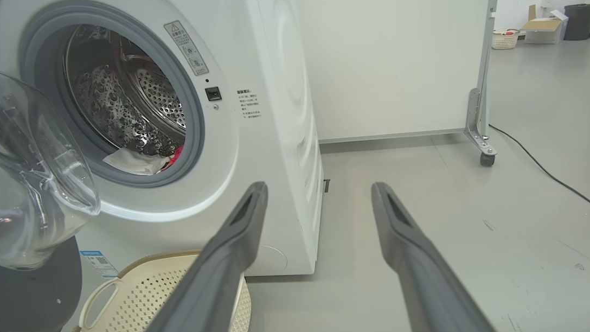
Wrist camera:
estimated depth of the spot at (x=69, y=255) = 16 in
measured depth of the basket near (x=141, y=302) = 22 in
dist the washer near (x=265, y=80) to the spot at (x=539, y=326) = 25 in
